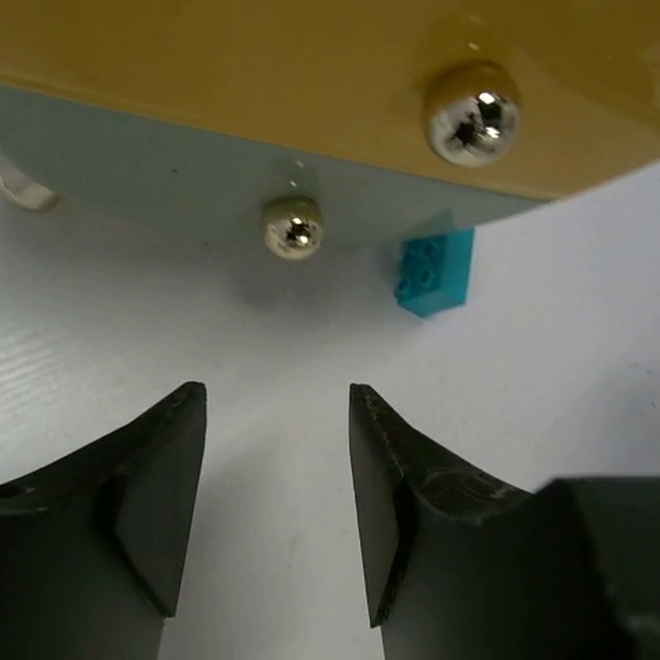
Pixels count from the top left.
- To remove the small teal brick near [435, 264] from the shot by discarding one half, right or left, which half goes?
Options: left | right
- right
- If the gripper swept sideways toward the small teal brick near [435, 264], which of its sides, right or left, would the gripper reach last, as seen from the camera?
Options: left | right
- right
